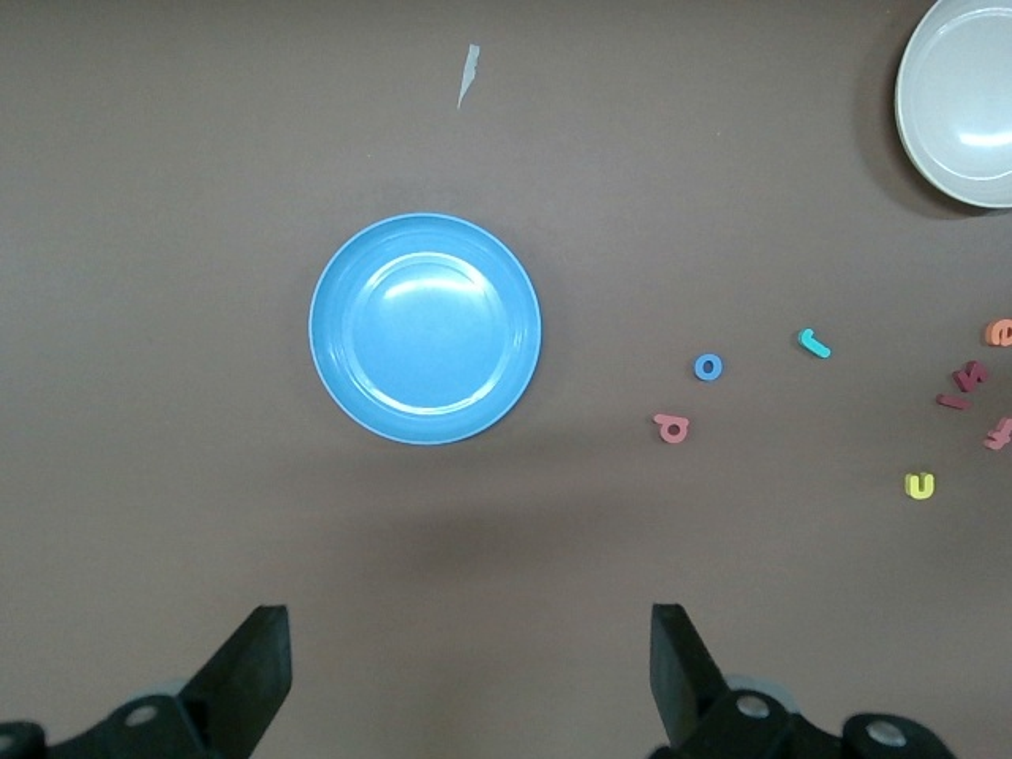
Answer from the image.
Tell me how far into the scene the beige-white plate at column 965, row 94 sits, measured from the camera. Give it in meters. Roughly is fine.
about 0.54 m
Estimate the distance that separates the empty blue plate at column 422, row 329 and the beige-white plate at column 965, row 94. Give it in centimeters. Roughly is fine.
about 52 cm
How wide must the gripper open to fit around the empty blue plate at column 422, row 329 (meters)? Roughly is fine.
about 0.20 m
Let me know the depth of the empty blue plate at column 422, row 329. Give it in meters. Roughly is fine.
about 0.54 m
